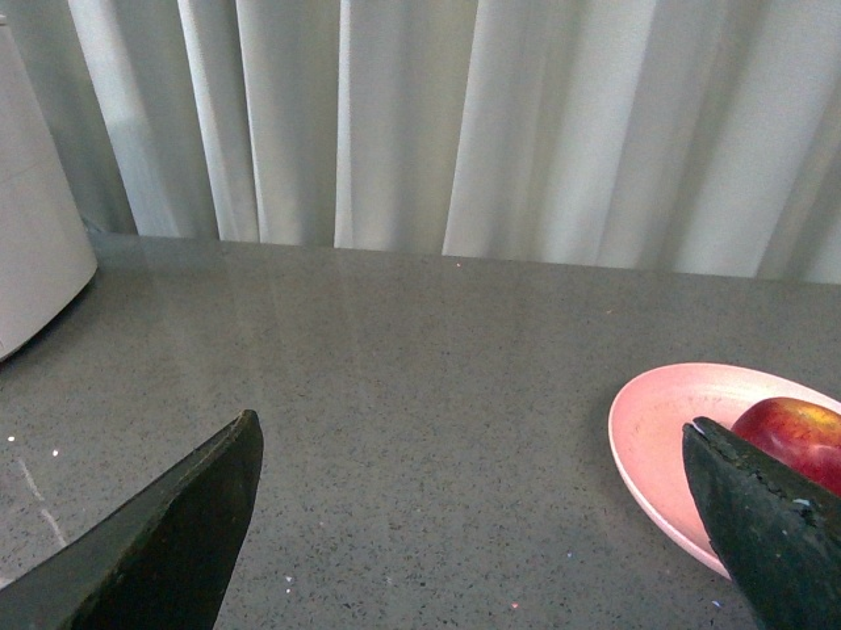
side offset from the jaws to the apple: Right 240 mm
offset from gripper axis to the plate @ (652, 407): Right 195 mm; down 223 mm
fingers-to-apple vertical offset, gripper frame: Down 164 mm
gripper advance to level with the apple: 181 mm
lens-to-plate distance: 456 mm
